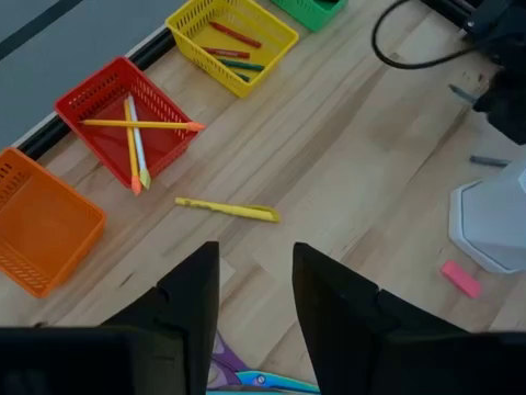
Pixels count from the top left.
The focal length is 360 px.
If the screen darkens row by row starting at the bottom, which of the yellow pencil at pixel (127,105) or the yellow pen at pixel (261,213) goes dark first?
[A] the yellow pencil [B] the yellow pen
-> [B]
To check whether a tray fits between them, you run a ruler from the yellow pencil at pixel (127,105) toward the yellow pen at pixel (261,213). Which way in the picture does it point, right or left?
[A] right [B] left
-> [A]
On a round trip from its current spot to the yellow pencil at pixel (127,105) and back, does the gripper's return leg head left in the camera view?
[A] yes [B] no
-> [B]
